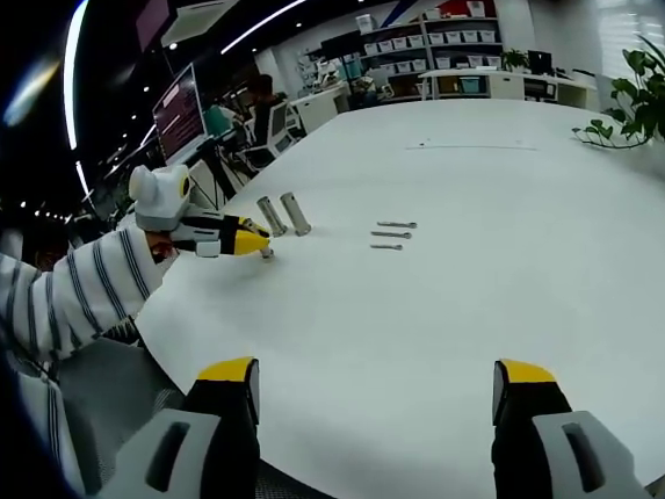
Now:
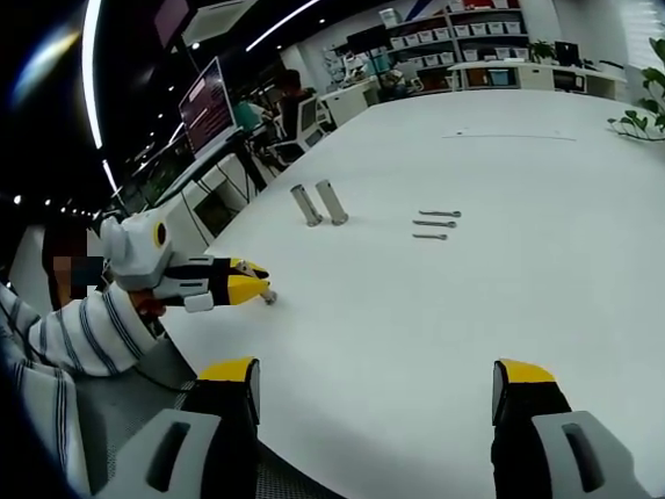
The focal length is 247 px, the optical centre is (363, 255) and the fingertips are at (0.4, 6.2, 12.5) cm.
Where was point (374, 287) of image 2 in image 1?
[334, 295]
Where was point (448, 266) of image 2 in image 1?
[403, 274]
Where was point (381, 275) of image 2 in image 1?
[340, 284]
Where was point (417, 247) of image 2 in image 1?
[374, 256]
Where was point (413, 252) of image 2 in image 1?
[371, 261]
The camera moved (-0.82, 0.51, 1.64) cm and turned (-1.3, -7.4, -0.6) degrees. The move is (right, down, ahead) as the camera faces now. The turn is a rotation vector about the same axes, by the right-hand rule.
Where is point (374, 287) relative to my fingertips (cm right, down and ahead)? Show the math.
Match in image 1: (334, 295)
Lens distortion: small
With the camera's turn undone = (334, 295) rotated by (1.3, 7.4, 0.6) degrees = (366, 289)
Shift in x = 366 - 374 = -8 px, too small to triangulate
Estimated depth ≈ 24.1 cm
Right of the camera = (x - centre x) × depth / focal length = (374 - 363) × 24.1 / 247 = 1.1 cm
Down from the camera = (y - centre y) × depth / focal length = (287 - 255) × 24.1 / 247 = 3.1 cm
Offset = (right, down, depth) - fingertips = (1.1, 3.1, 24.1) - (0.4, 6.2, 12.5) = (0.7, -3.1, 11.6) cm
Between the fingers? no
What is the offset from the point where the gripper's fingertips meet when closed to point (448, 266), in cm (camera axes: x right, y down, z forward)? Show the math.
Match in image 1: (403, 274)
Lens distortion: too large to triangulate
Estimated depth ≈ 22.6 cm
Right of the camera ≈ 8.1 cm
Down from the camera ≈ 1.1 cm
Offset = (right, down, depth) - fingertips = (8.1, 1.1, 22.6) - (0.4, 6.2, 12.5) = (7.7, -5.1, 10.1) cm
Between the fingers? no
